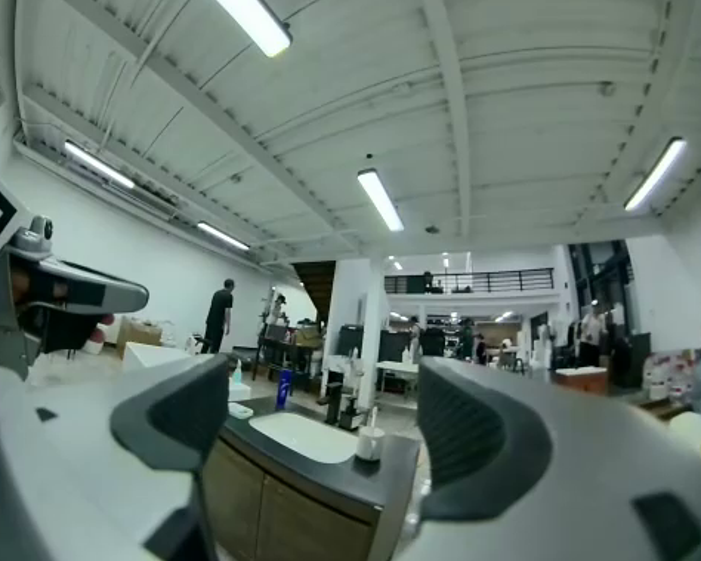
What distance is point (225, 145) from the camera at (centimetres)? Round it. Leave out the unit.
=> 194
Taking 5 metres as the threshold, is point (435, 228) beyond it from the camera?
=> No
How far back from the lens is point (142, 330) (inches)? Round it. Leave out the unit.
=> 110
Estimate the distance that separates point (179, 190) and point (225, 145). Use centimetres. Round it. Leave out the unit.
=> 136
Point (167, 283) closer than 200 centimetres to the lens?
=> No
